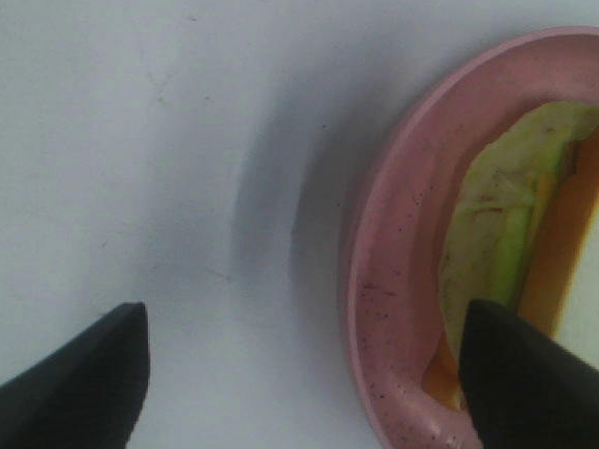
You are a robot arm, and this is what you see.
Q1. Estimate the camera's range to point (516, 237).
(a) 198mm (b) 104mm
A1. (a) 198mm

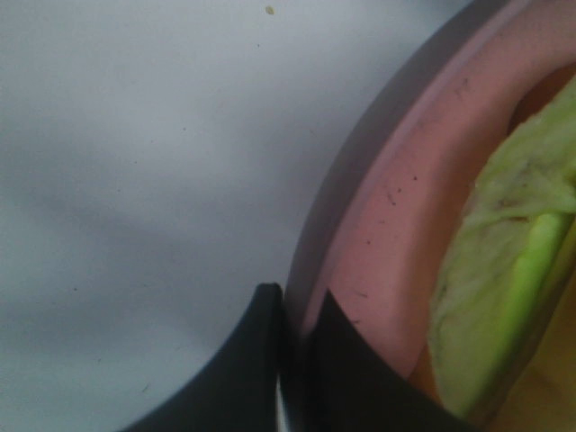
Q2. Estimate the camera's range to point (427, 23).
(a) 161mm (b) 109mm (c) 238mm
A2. (c) 238mm

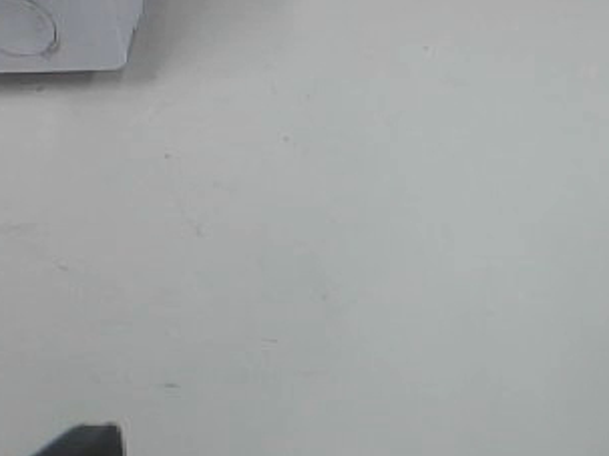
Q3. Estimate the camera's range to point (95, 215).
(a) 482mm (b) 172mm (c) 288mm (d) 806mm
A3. (a) 482mm

